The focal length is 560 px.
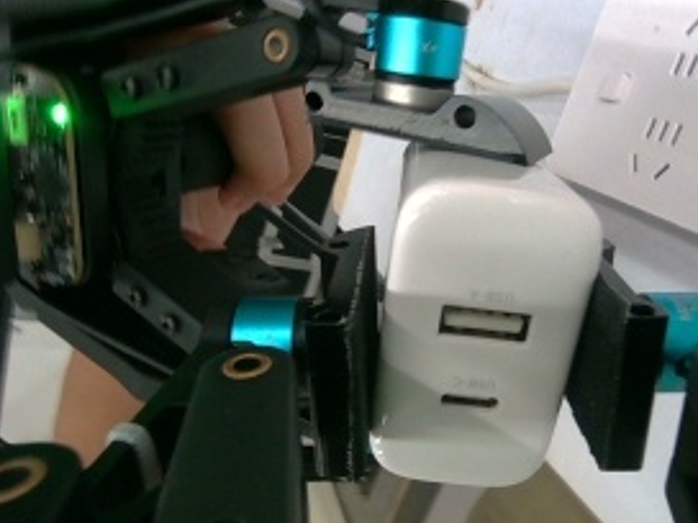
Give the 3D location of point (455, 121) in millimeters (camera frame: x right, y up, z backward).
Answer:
(17, 23, -90)

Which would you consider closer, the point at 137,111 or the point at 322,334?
the point at 322,334

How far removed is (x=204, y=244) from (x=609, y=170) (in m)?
0.16

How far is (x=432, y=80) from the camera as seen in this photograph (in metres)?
0.09

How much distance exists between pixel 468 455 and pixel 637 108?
0.18 meters

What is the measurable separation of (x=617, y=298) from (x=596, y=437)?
0.02 metres

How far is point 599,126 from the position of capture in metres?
0.23

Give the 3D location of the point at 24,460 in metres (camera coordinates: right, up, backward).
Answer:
(-0.033, -0.021, -0.061)

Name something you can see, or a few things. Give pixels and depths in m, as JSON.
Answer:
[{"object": "white glossy plastic charger block", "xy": [488, 334], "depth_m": 0.087}]

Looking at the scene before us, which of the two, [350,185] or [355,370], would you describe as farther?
[350,185]

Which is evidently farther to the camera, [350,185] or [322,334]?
[350,185]

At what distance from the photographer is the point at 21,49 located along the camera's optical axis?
0.422 ft

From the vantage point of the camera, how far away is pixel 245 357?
76 millimetres

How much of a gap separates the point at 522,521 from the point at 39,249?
1.400ft

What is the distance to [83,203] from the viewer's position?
0.423 ft

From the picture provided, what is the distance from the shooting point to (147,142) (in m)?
0.13

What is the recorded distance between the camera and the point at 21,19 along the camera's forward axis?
0.419ft

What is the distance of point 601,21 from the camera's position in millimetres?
239
